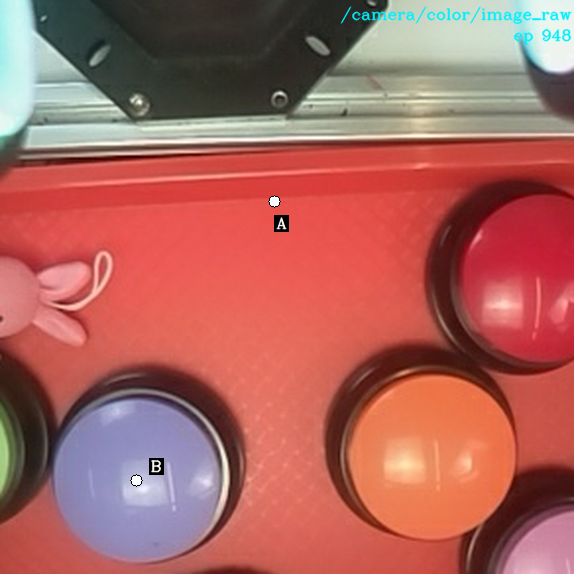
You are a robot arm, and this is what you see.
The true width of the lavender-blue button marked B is 7.5 cm.
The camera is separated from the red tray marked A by 29.2 cm.
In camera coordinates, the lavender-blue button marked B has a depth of 27.2 cm.
